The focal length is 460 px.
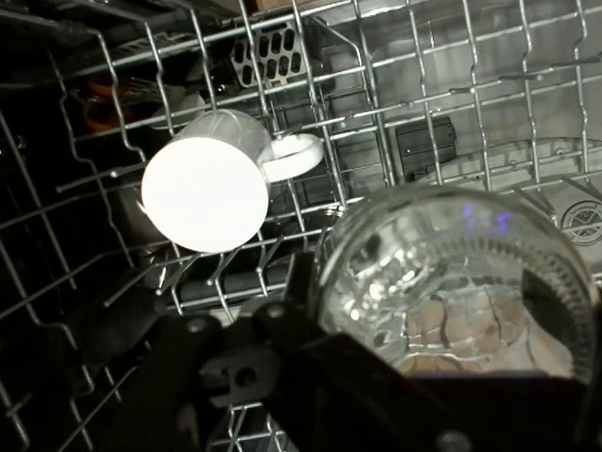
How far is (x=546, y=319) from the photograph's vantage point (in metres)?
0.146

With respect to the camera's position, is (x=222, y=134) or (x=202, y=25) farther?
(x=202, y=25)

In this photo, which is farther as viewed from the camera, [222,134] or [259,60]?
[259,60]

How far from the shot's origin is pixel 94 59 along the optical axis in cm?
40.6

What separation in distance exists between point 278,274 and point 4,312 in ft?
0.660

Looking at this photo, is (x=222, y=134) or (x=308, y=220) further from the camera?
(x=308, y=220)

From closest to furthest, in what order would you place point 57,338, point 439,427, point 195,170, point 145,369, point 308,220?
point 439,427 < point 145,369 < point 195,170 < point 57,338 < point 308,220

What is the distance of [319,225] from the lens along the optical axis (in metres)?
0.420

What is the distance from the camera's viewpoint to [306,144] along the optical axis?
333mm

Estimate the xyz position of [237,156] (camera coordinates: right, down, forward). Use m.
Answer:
(-0.040, -0.044, 0.296)

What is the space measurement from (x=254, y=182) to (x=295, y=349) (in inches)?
8.42

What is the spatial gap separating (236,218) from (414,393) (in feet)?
0.805

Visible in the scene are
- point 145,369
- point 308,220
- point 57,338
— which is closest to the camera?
point 145,369

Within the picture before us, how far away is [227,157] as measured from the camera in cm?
29.7

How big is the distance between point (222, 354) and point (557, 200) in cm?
78.9

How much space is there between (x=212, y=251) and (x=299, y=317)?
0.715 ft

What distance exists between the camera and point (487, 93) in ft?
1.338

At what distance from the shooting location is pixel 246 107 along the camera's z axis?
39.2cm

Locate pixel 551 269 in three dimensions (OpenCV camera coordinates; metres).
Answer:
(0.079, 0.014, 0.139)

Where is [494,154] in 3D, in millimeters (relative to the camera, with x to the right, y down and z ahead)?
(174, -64, 401)

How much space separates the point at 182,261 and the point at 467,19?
319mm

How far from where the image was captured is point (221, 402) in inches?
4.53

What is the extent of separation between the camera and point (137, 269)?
44.2cm
